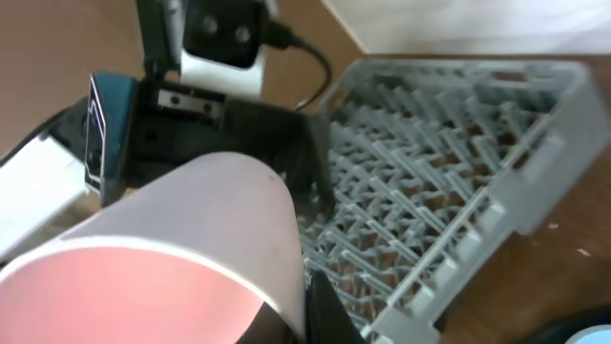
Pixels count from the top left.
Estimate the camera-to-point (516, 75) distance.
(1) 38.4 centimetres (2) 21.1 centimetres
(1)
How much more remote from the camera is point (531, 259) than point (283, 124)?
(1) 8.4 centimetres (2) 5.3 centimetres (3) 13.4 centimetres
(3)
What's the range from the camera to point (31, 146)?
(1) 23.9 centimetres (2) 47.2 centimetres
(1)
